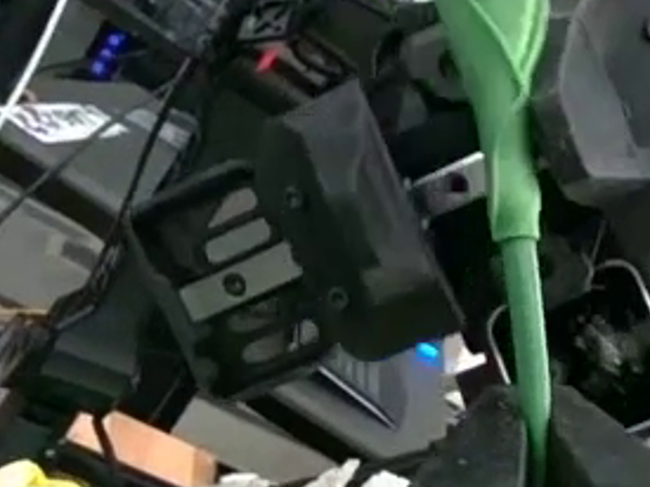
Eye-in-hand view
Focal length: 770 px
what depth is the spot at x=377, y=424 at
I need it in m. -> 0.950 meters or so.
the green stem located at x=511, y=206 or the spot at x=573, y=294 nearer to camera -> Closer: the green stem located at x=511, y=206
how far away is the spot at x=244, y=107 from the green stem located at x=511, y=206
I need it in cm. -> Straight line: 48.6 centimeters.
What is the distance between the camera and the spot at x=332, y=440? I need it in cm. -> 90.8 centimeters from the camera.
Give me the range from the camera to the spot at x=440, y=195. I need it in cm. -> 18.6 centimeters, roughly.
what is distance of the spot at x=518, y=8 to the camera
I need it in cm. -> 10.0 centimeters or so.
